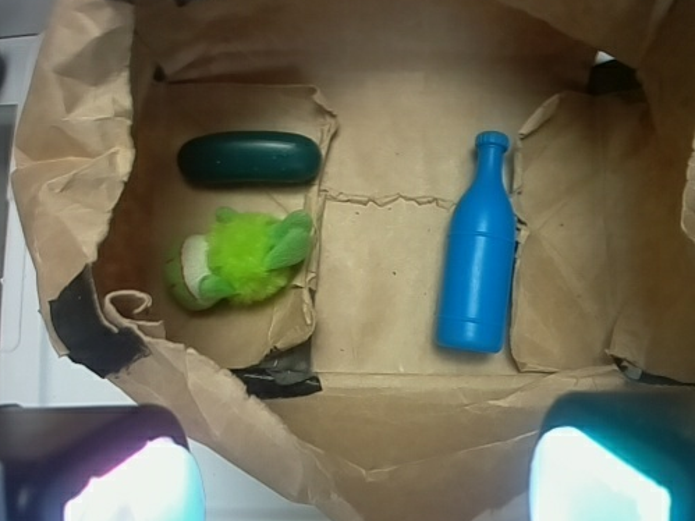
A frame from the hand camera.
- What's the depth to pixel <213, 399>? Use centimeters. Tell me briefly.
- The camera sees pixel <213, 399> at a depth of 11.4 cm.
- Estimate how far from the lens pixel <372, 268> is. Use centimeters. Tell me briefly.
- Looking through the camera, pixel <372, 268> is about 24.0 cm away.
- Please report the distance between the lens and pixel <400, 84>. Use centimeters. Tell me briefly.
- Pixel <400, 84> sits 25.0 cm from the camera.
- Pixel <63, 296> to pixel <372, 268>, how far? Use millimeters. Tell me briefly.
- A straight line from pixel <63, 296> to pixel <372, 268> would be 149 mm long.
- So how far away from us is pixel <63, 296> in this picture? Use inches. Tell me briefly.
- From where the picture was taken, pixel <63, 296> is about 4.8 in away.
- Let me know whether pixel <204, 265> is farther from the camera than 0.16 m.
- yep
